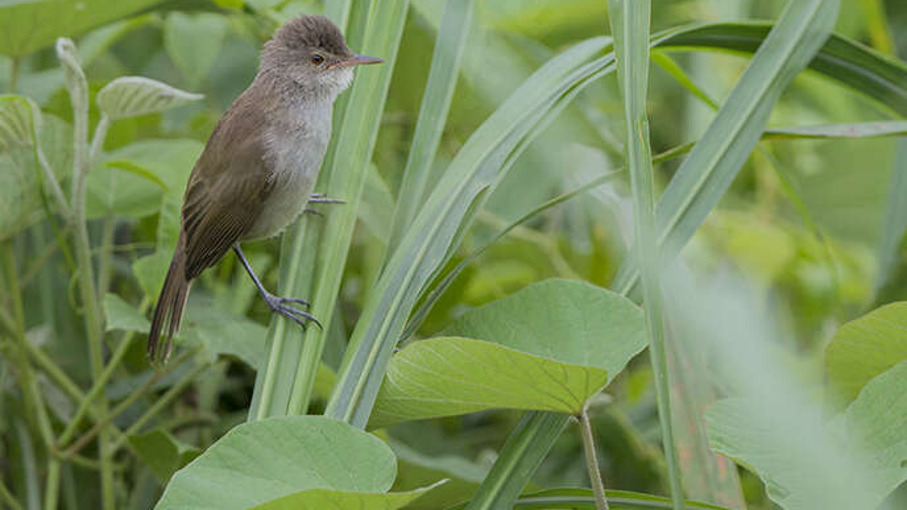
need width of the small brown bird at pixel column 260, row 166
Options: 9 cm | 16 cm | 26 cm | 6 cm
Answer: 6 cm
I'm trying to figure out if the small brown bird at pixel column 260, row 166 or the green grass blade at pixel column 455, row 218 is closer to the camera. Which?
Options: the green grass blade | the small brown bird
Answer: the green grass blade
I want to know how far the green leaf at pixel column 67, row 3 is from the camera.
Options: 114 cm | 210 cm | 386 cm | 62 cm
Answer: 62 cm
